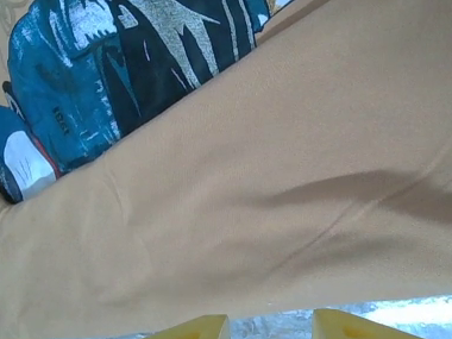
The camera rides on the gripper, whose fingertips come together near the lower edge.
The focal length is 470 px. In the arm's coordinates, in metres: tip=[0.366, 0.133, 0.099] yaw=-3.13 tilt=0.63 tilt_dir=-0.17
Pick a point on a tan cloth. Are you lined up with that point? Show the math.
Tan cloth: at (437, 136)
Going straight down, the gripper lands at: (412, 194)
Offset right in the image ≈ 0.006 m
Offset up in the image ≈ 0.022 m
Image right, in the arm's axes = (cos(yaw), sin(yaw)) = (cos(-3.13), sin(-3.13)) = (-1.000, -0.012)
Image up, in the arm's axes = (-sin(yaw), cos(yaw)) = (0.012, -1.000)
Move = offset right × image right + offset up × image up = 0.006 × (-1.000, -0.012) + 0.022 × (0.012, -1.000) = (-0.006, -0.022) m
New position = tip + move = (0.366, 0.133) + (-0.006, -0.022) = (0.360, 0.111) m
Distance to move = √((-0.006)² + (-0.022)²) = 0.023 m
Lined up (within 0.02 m)? 0.023 ≥ 0.02, so no
